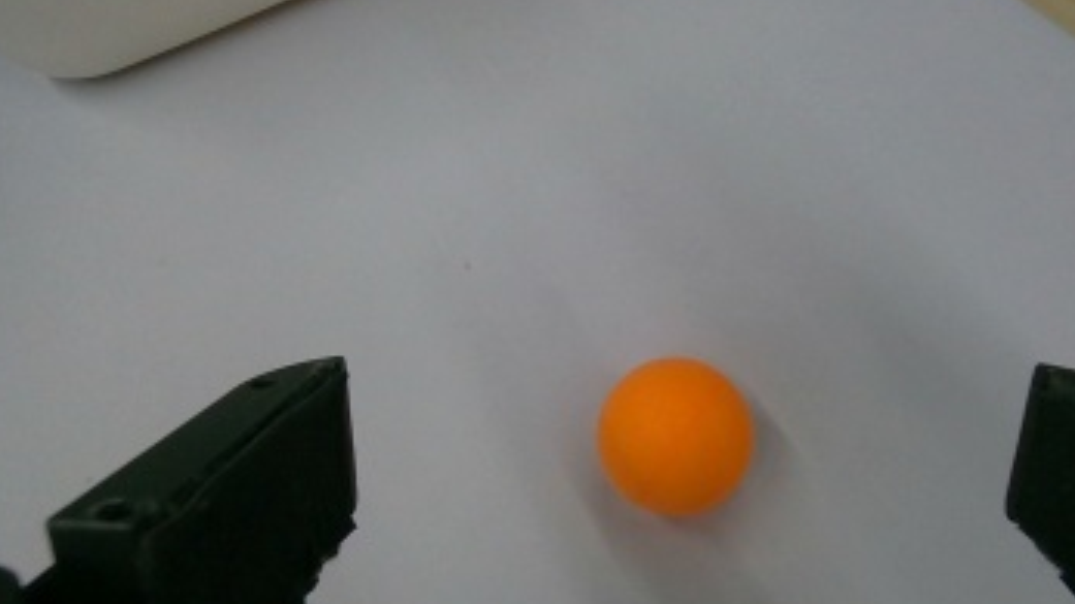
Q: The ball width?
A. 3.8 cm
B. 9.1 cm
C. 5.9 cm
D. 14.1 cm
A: A
